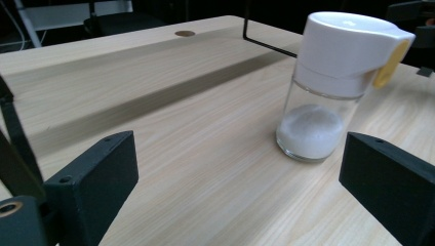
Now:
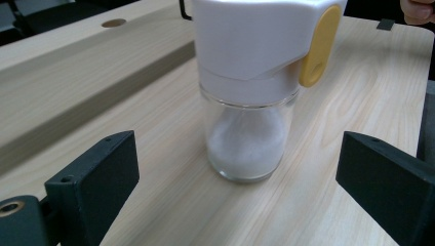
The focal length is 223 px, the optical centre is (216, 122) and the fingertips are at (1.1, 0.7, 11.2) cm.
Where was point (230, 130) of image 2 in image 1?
[304, 115]
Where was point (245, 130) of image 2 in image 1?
[316, 117]
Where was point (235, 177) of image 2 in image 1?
[297, 156]
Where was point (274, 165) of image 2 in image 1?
[329, 152]
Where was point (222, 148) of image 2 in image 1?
[294, 129]
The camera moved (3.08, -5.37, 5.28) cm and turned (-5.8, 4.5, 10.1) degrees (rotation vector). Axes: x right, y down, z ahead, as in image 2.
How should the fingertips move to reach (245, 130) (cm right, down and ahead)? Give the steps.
Same point in image 1: (316, 117)
Lens distortion: small
Without the rotation = (316, 117) rotated by (5.8, -4.5, -10.1) degrees = (292, 79)
Shift in y = 79 - 130 = -51 px
Pixels from centre = 79 - 122 = -43 px
Depth = (focal length * move down - pixels from centre * move ahead) / shift = (223 * (-5.37) - (-43) * 5.28) / (-51) = (-1197.51 - (-227.04)) / (-51) = -970.47 / (-51) = 19.0 cm
Right of the camera = (x - centre x) * depth / focal length = (245 - 216) * 19.0 / 223 = 2.5 cm
Down from the camera = (y - centre y) * depth / focal length = (130 - 122) * 19.0 / 223 = 0.7 cm
From the fingertips = (right, down, depth) - fingertips = (2.5, 0.7, 19.0) - (1.1, 0.7, 11.2) = (1.4, 0.0, 7.8) cm
Between the fingers? no
